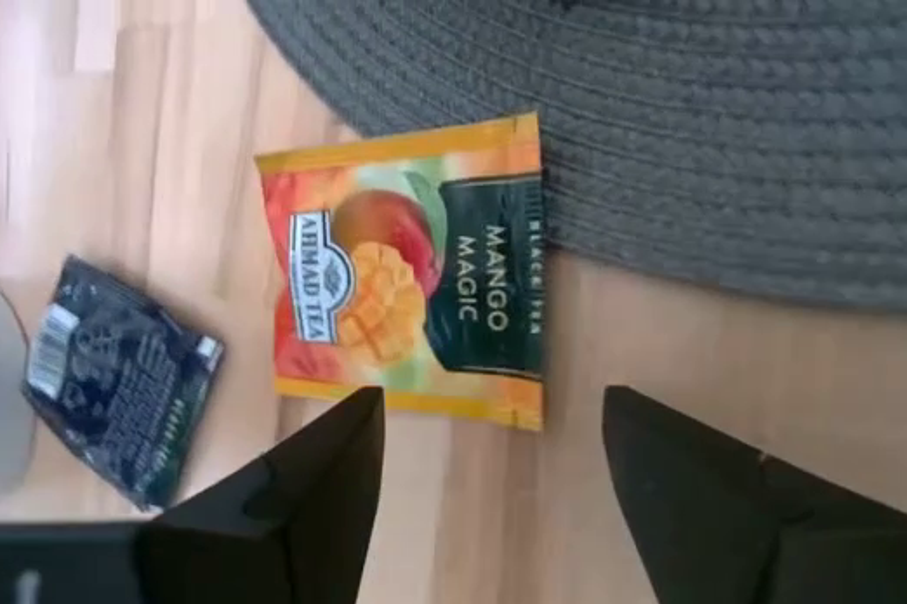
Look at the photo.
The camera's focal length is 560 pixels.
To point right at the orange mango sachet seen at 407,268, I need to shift 0.019 m left and 0.022 m up.
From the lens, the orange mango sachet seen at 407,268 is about 0.130 m away.
